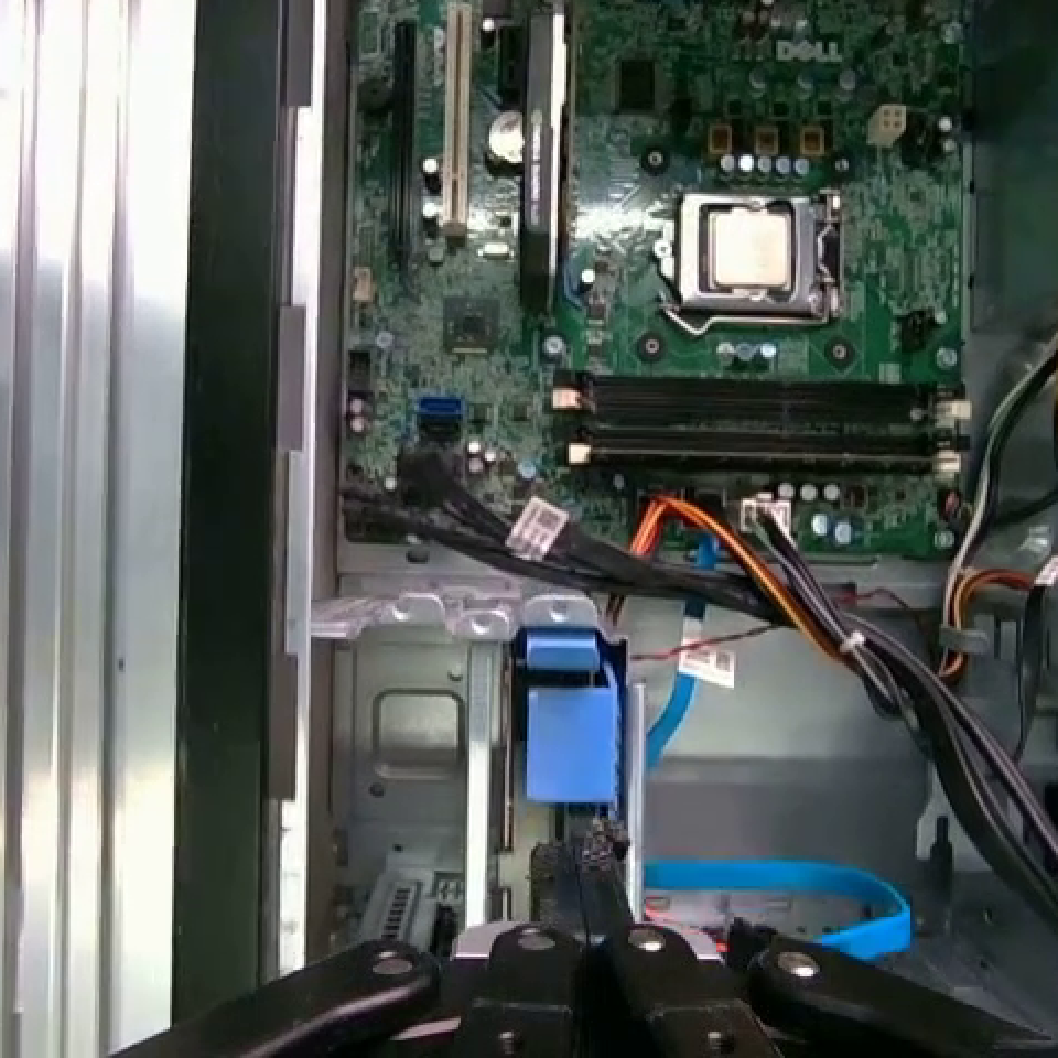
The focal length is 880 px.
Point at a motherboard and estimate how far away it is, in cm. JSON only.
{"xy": [657, 230], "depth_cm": 34.4}
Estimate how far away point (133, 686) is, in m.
0.359
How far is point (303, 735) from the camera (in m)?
0.190
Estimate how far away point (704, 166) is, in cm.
34.4
